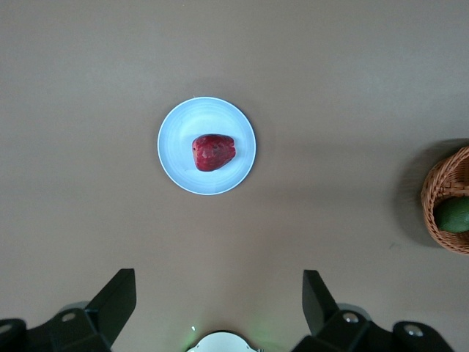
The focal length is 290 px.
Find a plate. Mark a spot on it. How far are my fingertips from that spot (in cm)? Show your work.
Where the fingertips would meet: pixel (219, 286), depth ≈ 16.4 cm
Plate: pixel (202, 115), depth ≈ 57.7 cm
Ahead = object depth − fingertip depth = 57.7 − 16.4 = 41.3 cm
Right of the fingertips ≈ -5.9 cm
Down from the fingertips ≈ -19.2 cm
Total distance = √(ahead² + right² + down²) = √(41.3² + (-5.9)² + (-19.2)²) = 45.9 cm
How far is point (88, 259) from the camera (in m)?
0.67
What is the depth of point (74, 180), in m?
0.62
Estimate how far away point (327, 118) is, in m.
0.58
